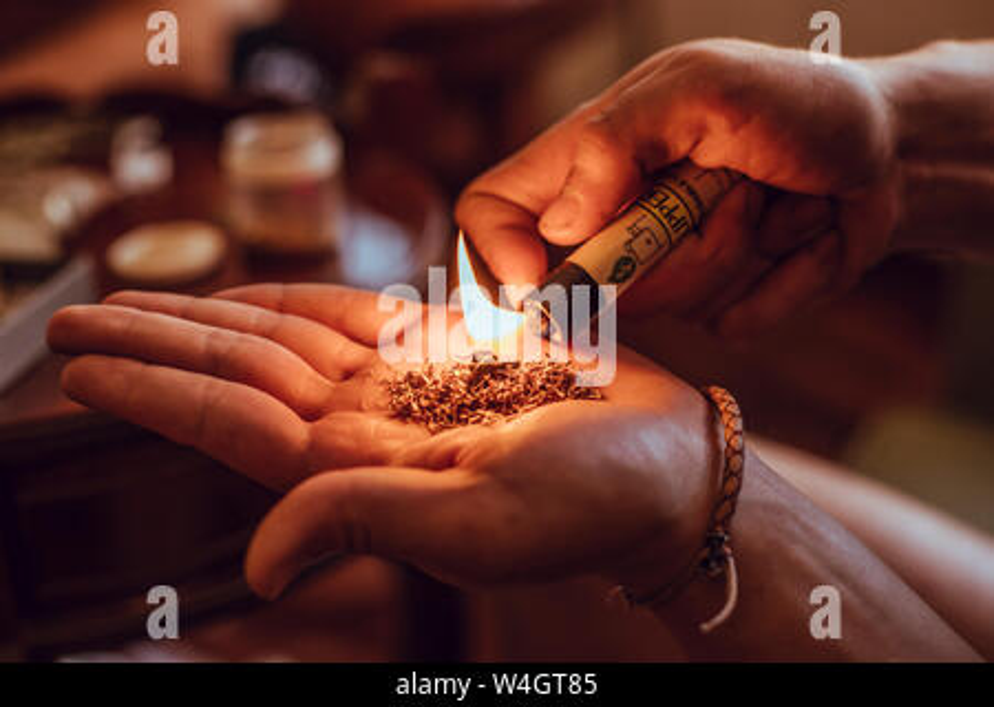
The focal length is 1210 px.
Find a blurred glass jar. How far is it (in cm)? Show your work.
Position in the image: (283, 182)
Endpoints: (268, 113), (299, 252)
Span in pixels = sqrt((299 - 268)**2 + (252 - 113)**2) = 142 px
Real span ~ 5.7 cm
Distance from the camera = focal length * real span / span in pixels = 1210 * 5.7 / 142 = 48.6 cm
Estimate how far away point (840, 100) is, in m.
0.360
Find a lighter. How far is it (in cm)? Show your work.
Position in the image: (630, 246)
Endpoints: (531, 325), (723, 169)
Span in pixels = sqrt((723 - 531)**2 + (325 - 169)**2) = 247 px
Real span ~ 6.9 cm
Distance from the camera = focal length * real span / span in pixels = 1210 * 6.9 / 247 = 33.8 cm
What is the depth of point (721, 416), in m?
0.326
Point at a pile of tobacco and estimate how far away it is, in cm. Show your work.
Position in the image: (480, 392)
Endpoints: (389, 401), (599, 389)
Span in pixels = sqrt((599 - 389)**2 + (401 - 389)**2) = 210 px
Real span ~ 5.9 cm
Distance from the camera = focal length * real span / span in pixels = 1210 * 5.9 / 210 = 34.0 cm
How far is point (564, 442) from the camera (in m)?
0.291
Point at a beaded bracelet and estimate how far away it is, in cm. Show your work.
Position in the image: (716, 526)
Endpoints: (701, 630), (734, 398)
Span in pixels = sqrt((734 - 701)**2 + (630 - 398)**2) = 234 px
Real span ~ 6.1 cm
Distance from the camera = focal length * real span / span in pixels = 1210 * 6.1 / 234 = 31.5 cm
